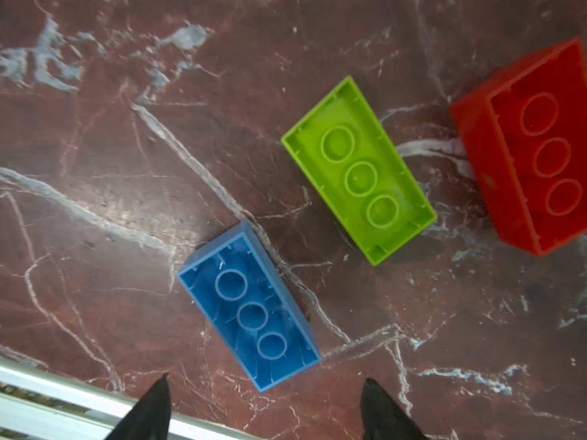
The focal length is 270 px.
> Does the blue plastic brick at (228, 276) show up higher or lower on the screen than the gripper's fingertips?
higher
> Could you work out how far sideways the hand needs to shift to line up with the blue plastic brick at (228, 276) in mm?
left 16 millimetres
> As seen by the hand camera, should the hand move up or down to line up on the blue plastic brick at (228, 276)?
up
